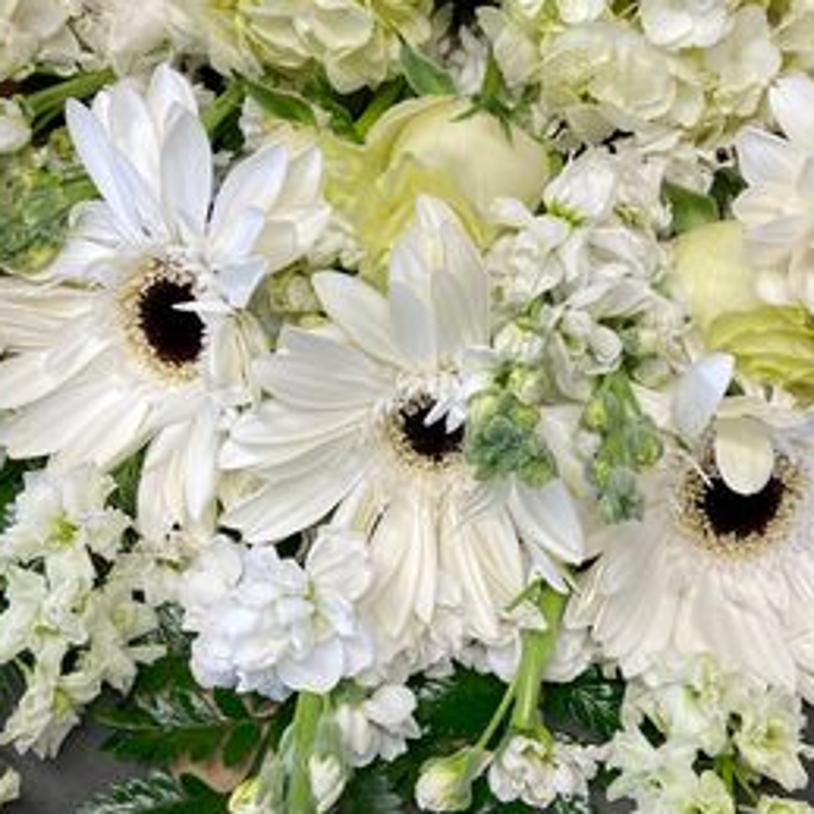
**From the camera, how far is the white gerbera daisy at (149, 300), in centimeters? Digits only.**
79.3

